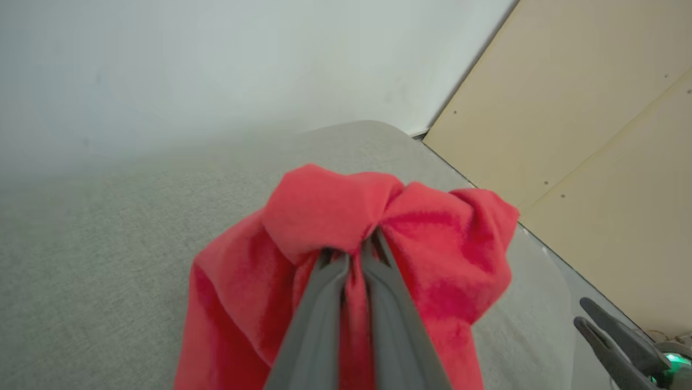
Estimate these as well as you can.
range to the beige board located at x=603, y=133	38in
depth order the surface at x=154, y=323 vs the surface at x=531, y=62 - farther	the surface at x=531, y=62
camera depth of the surface at x=590, y=278	46in
distance from camera to the surface at x=457, y=75	44in
measured depth of the surface at x=107, y=46	11in
